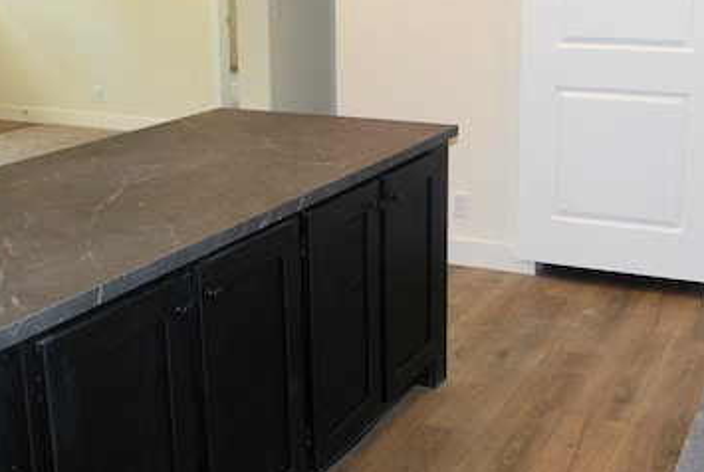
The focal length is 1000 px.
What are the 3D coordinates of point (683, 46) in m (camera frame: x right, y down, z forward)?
(1.36, -0.78, 4.01)

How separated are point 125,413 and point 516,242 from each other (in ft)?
9.42

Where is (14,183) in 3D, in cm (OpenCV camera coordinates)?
(-86, -14, 259)

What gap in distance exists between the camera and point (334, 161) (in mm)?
2776

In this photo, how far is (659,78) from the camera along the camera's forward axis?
4066 millimetres

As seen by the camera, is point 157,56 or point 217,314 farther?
point 157,56

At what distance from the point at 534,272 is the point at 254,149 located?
2.05m

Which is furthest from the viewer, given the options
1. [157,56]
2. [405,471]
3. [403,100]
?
[157,56]

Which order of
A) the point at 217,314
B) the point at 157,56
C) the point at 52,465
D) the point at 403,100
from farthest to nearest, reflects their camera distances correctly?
the point at 157,56 > the point at 403,100 > the point at 217,314 > the point at 52,465

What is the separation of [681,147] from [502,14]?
969 mm

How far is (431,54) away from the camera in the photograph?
4.55 metres

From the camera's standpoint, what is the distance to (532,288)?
442cm

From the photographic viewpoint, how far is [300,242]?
250 cm

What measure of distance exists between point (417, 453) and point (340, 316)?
1.84 feet

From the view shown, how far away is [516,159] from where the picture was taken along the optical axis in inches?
177

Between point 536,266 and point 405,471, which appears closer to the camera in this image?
point 405,471

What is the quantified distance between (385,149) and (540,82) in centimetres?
160

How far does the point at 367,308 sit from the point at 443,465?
0.51m

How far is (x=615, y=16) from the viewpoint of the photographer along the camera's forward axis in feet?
13.4

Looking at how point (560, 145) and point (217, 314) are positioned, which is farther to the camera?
point (560, 145)

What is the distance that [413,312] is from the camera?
3.21m

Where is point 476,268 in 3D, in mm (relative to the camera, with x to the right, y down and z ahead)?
(589, 153, 4695)

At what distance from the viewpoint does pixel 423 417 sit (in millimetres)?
3254
